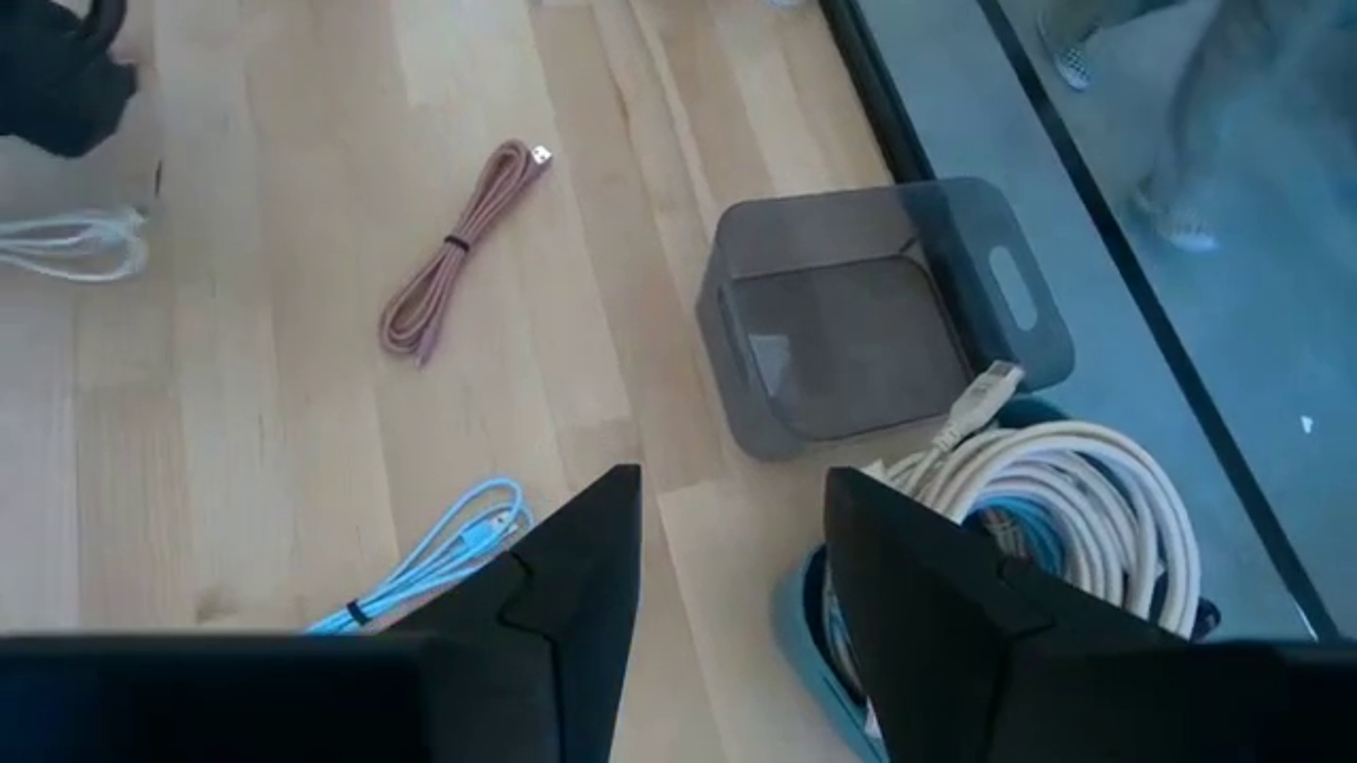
- width of the translucent smoky plastic bin at pixel (874, 287)?
A) 209 mm
B) 121 mm
C) 362 mm
- A
- Checking: how far is the translucent smoky plastic bin at pixel (874, 287) from my camera right now?
A) 871 mm
B) 476 mm
- B
